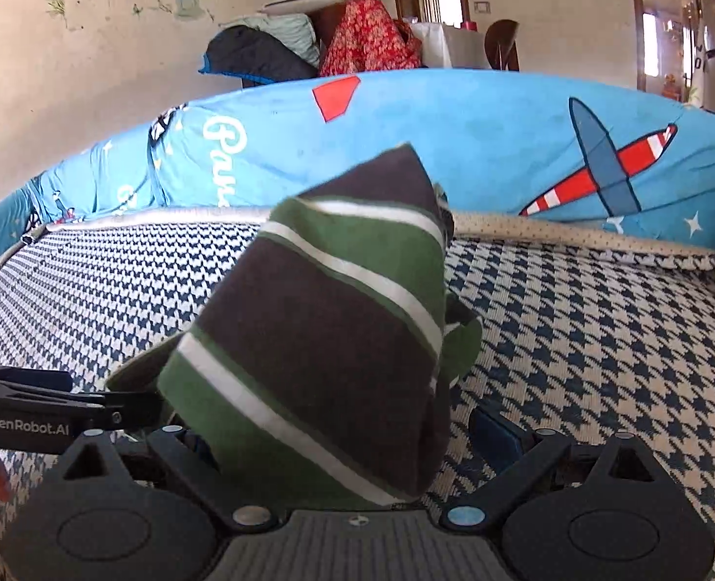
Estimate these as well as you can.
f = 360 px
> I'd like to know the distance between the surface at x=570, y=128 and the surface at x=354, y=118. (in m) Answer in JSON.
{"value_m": 0.231}
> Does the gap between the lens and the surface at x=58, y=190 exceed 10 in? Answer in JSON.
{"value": true}
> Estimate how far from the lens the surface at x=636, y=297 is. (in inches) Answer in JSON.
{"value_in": 10.2}
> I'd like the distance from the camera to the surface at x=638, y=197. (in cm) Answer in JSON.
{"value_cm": 27.6}
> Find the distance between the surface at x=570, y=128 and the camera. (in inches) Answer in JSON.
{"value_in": 11.4}
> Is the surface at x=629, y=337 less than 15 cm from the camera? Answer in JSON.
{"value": false}
